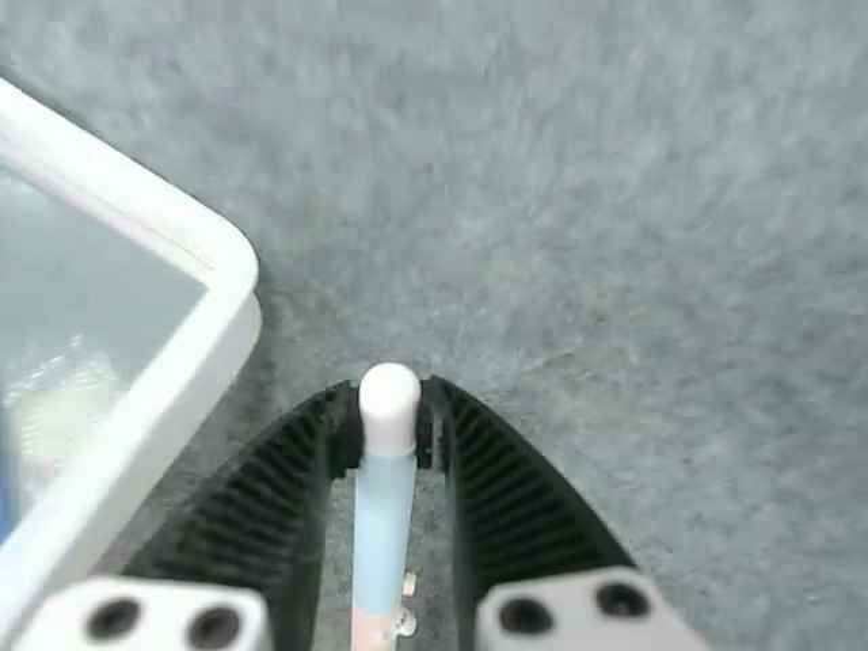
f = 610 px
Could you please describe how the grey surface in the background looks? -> It has a mottled, speckled pattern in lighter and darker shades of grey.
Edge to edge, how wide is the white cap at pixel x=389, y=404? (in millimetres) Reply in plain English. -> Side to side, the width of the white cap at pixel x=389, y=404 is about 12 millimeters.
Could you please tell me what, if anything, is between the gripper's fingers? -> A slender pale blue object with a white, rounded end
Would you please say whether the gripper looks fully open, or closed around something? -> Closed around something
